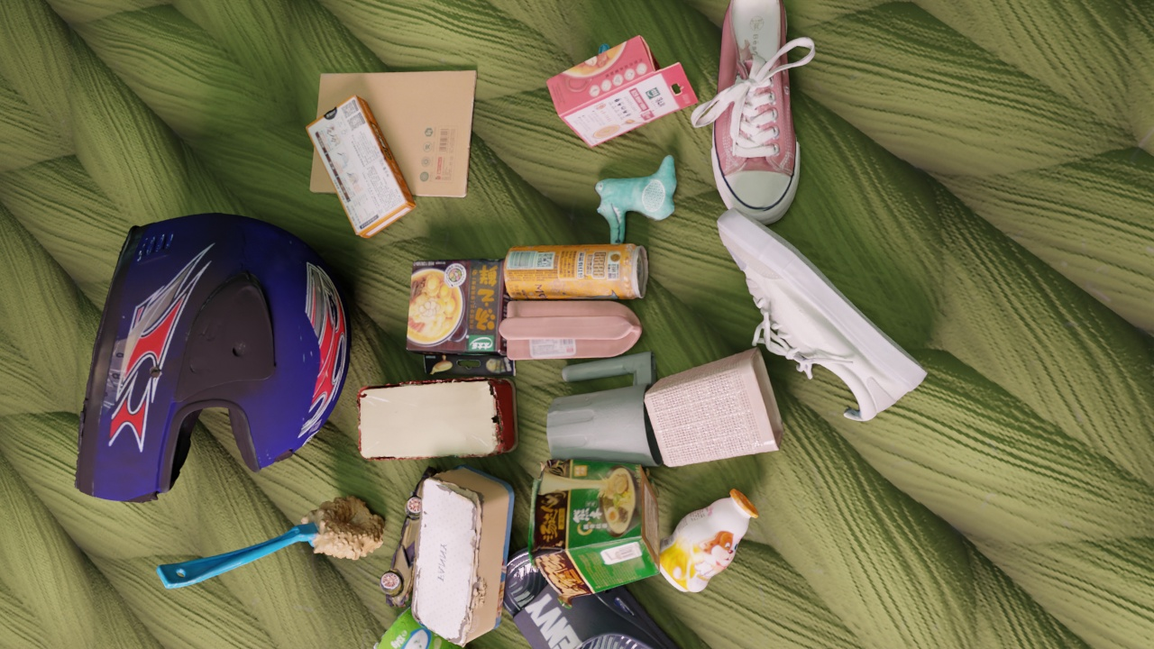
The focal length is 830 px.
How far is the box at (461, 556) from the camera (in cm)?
86.4
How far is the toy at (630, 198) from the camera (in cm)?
87.7
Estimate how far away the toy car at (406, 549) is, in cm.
91.0
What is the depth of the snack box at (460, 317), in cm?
92.1
